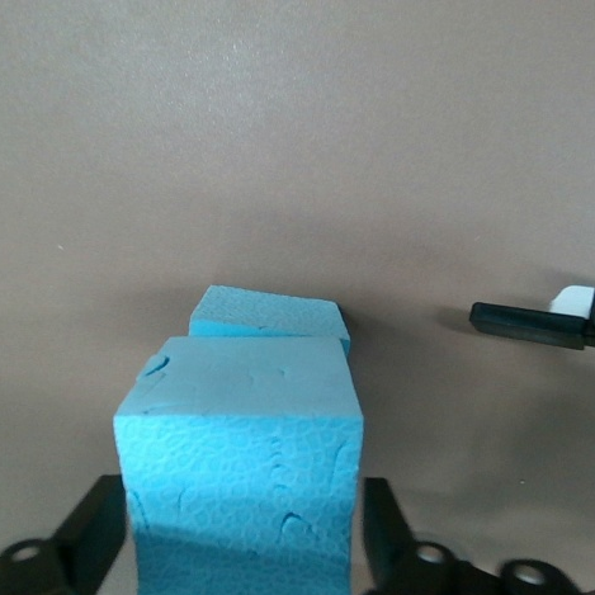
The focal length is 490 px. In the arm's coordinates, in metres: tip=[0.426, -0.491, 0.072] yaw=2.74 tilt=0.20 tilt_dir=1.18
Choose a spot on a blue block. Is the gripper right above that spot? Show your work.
Blue block: pixel (239, 430)
Going straight down, the gripper lands at: (244, 495)
Gap right in the picture ≈ 0.003 m
Gap up in the picture ≈ 0.046 m
Picture right, in the arm's axes = (cos(yaw), sin(yaw)) = (cos(2.74), sin(2.74)) = (-0.920, 0.391)
Picture up, in the arm's axes = (-sin(yaw), cos(yaw)) = (-0.391, -0.920)
Move = gap right * picture right + gap up * picture up = 0.003 * (-0.920, 0.391) + 0.046 * (-0.391, -0.920) = (-0.021, -0.041) m
Target = tip + move = (0.426, -0.491) + (-0.021, -0.041) = (0.405, -0.532) m
Length of the move = sqrt((-0.021)^2 + (-0.041)^2) = 0.046 m
Lined up (within 0.02 m)? 0.046 >= 0.02, so no
